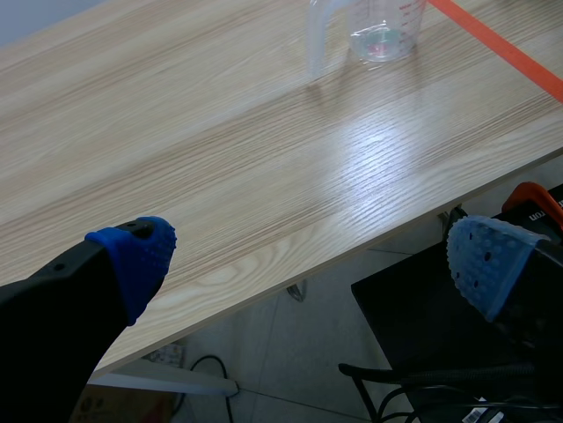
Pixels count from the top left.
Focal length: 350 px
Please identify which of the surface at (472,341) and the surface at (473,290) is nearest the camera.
the surface at (473,290)
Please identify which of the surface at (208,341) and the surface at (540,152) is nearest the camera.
the surface at (540,152)
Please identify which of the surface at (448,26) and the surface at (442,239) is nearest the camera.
the surface at (448,26)
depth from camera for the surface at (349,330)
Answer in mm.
approx. 948mm
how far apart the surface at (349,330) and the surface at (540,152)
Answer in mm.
approx. 748mm
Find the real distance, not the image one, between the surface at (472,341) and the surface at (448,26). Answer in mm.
approx. 383mm
